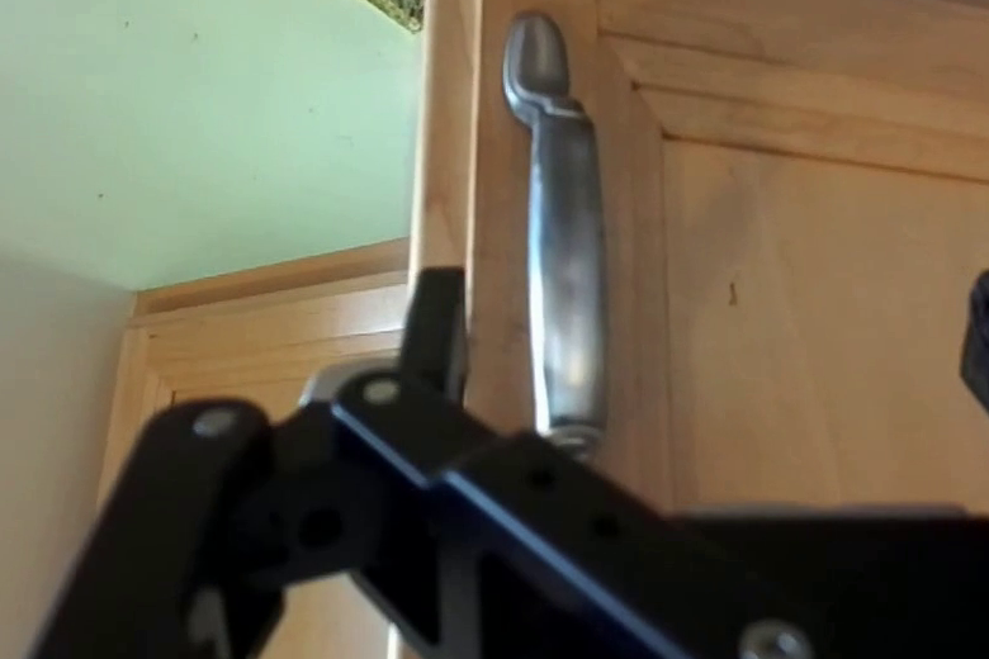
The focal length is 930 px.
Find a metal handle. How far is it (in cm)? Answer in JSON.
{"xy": [568, 205], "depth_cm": 17.9}
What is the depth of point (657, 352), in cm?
20.3
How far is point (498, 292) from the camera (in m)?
0.190
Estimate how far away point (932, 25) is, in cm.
25.0
